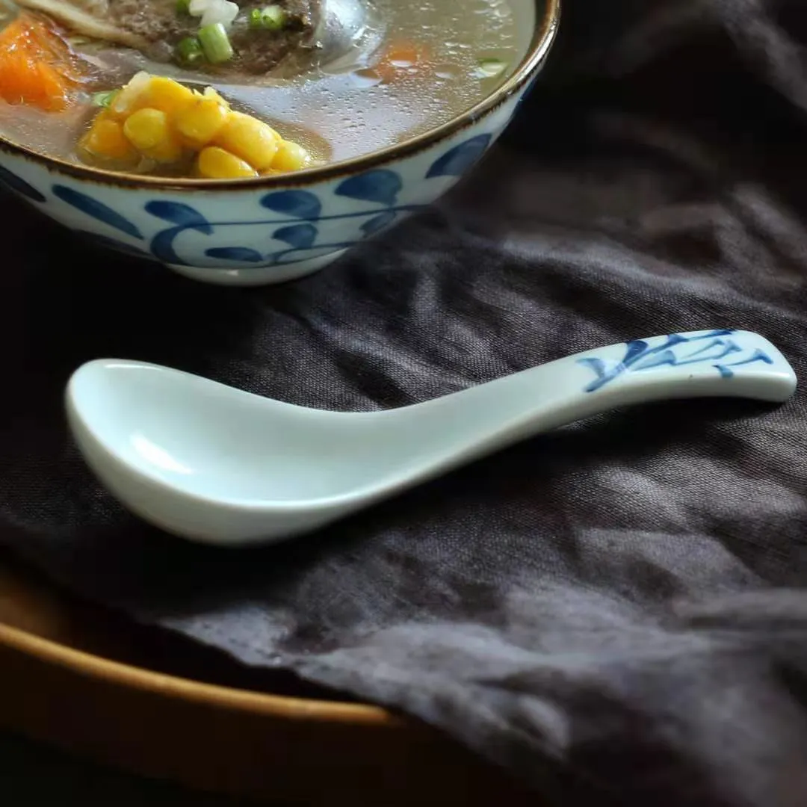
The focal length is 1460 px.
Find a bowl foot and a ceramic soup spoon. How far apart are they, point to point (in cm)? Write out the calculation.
Bowl foot: at (255, 272), depth ≈ 33.7 cm
Ceramic soup spoon: at (360, 454), depth ≈ 30.3 cm
Difference across the image ≈ 4.8 cm
Depth difference = 33.7 - 30.3 = 3.4 cm
Straight-line distance = sqrt(difference across the image^2 + depth difference^2) = sqrt(4.8^2 + 3.4^2) = 5.9 cm
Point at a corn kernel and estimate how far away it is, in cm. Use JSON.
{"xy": [249, 140], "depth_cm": 30.7}
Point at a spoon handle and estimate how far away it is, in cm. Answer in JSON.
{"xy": [603, 387], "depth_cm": 31.3}
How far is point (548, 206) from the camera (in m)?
0.388
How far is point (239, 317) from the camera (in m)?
0.339
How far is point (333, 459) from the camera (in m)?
0.303
